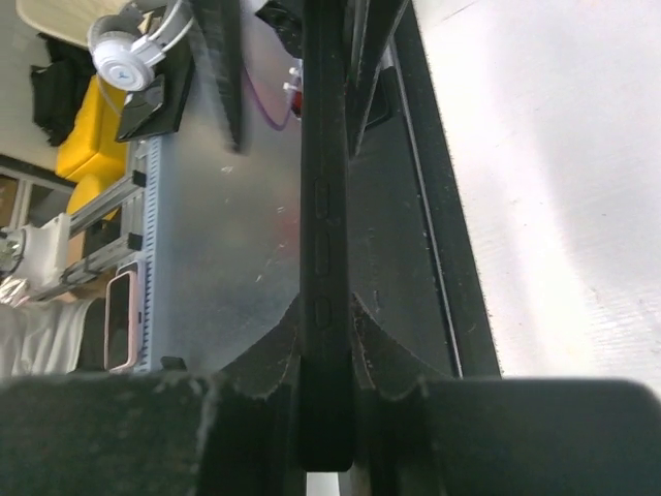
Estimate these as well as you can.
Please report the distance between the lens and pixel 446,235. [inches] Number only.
14.6
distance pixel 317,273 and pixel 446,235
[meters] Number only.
0.295
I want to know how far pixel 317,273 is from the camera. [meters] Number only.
0.098
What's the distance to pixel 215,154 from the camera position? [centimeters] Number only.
62.5
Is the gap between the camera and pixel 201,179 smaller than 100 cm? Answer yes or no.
yes
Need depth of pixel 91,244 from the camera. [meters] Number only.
0.816
